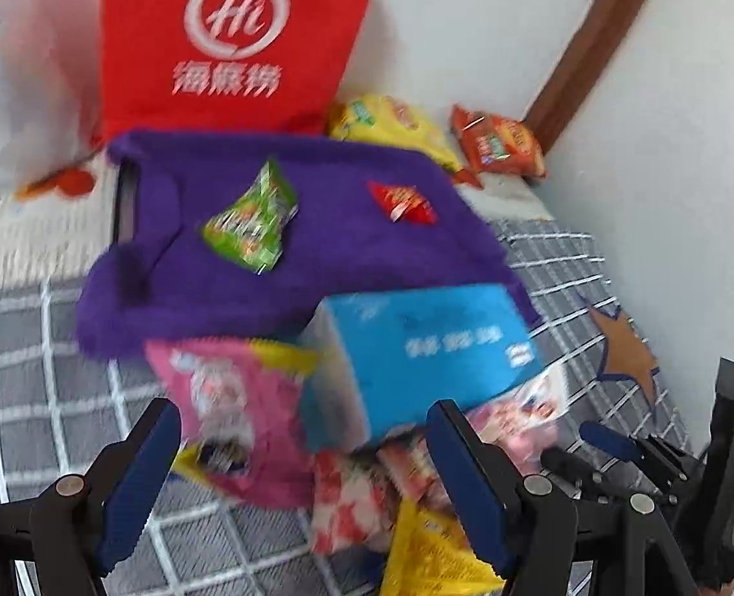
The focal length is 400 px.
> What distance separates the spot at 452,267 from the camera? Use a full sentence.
From the viewpoint of this photo, the spot at 452,267 is 0.376 m away.
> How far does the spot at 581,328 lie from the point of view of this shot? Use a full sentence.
The distance between the lens and the spot at 581,328 is 0.418 m.
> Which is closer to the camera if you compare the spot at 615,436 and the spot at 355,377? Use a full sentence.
The nearer to the camera, of the spot at 615,436 and the spot at 355,377, is the spot at 355,377.
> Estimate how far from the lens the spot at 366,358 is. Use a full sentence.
Relative to the camera, the spot at 366,358 sits at a depth of 0.216 m.
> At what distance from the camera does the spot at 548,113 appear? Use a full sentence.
The spot at 548,113 appears at a camera distance of 0.628 m.
